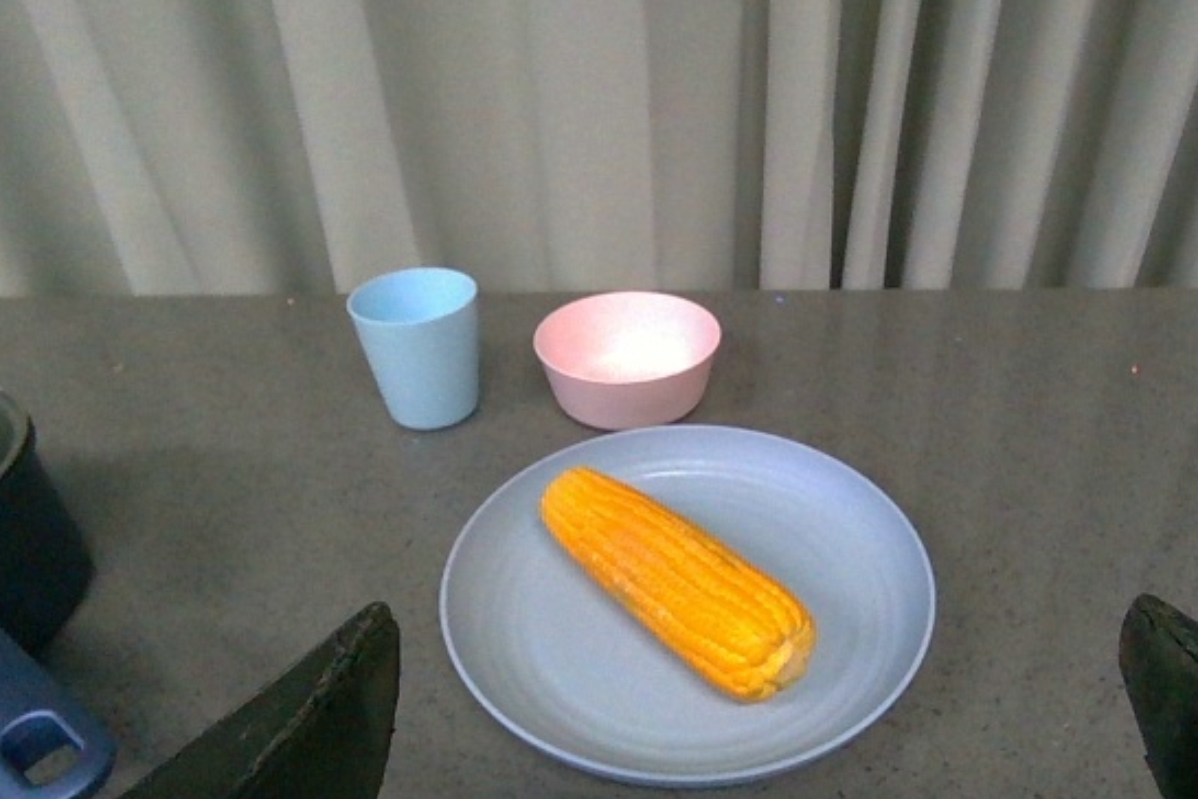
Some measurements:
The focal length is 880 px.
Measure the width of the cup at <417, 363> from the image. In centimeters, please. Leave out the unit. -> 6.6
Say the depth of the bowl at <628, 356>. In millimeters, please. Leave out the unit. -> 606
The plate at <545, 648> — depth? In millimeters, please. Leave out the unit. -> 387
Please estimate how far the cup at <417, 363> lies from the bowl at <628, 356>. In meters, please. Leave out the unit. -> 0.151
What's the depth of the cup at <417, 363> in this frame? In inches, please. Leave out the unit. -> 20.2
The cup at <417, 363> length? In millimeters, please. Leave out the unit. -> 102
